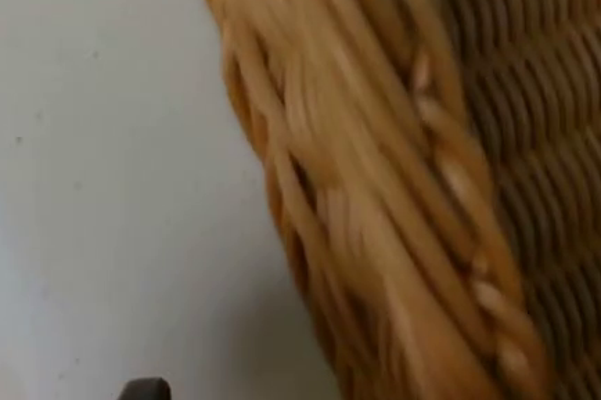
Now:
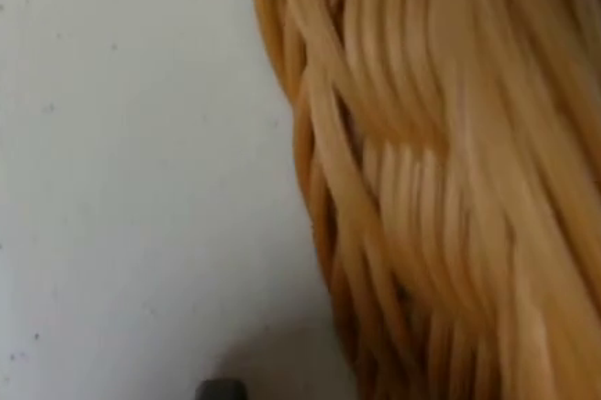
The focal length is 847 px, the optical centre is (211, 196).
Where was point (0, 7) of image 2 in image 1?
[47, 109]
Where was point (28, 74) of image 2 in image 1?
[71, 155]
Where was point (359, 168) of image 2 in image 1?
[318, 198]
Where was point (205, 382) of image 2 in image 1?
on the gripper
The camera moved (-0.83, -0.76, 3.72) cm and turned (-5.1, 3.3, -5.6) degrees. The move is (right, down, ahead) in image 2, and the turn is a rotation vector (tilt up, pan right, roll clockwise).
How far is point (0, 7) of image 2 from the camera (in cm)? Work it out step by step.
Match in image 1: (47, 109)
Lens distortion: small
Corrected for the turn = (47, 109) rotated by (5.1, -3.3, 5.6) degrees = (6, 12)
Disparity in x = 6 - 0 = 6 px, too small to triangulate
Depth by eye: about 11.3 cm
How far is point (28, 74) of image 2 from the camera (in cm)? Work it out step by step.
Match in image 1: (71, 155)
Lens distortion: small
Corrected for the turn = (71, 155) rotated by (5.1, -3.3, 5.6) degrees = (27, 62)
Disparity in y = 62 - 74 = -12 px
Pixels from centre = 62 - 196 = -134 px
Depth = (focal length * move down - pixels from centre * move ahead) / disparity = (847 * (-0.76) - (-134) * 3.72) / (-12) = (-643.72 - (-498.48)) / (-12) = -145.24 / (-12) = 12.1 cm
